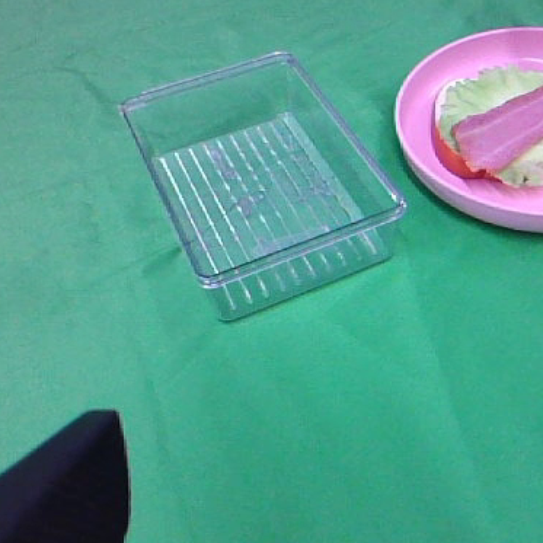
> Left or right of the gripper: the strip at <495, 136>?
Confirmed: right.
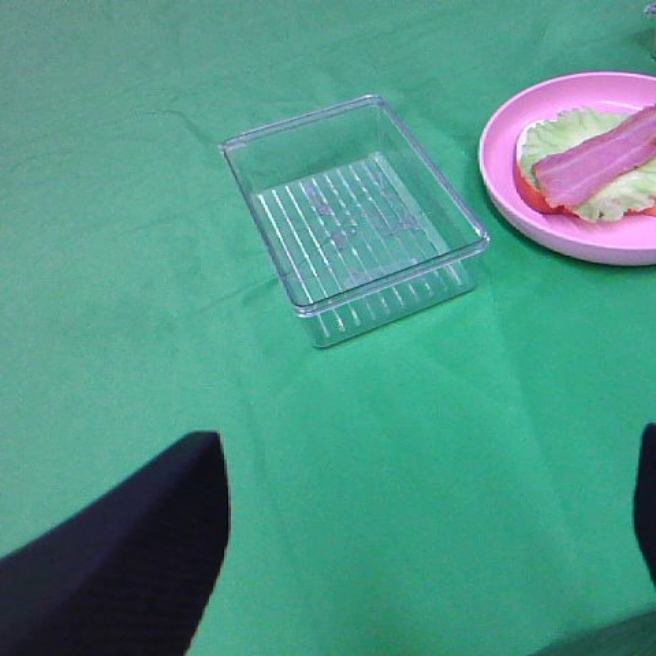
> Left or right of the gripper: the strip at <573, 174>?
Confirmed: right.
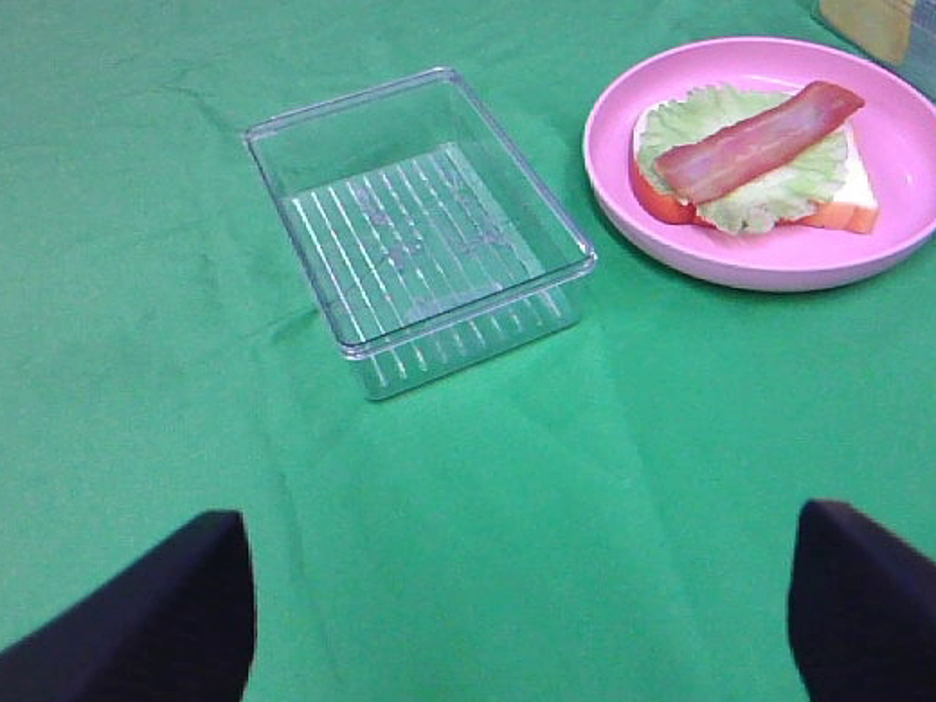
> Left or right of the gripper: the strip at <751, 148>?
Confirmed: right.
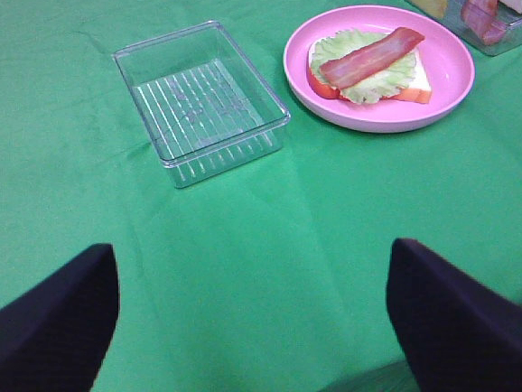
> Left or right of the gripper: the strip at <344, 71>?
Confirmed: right.
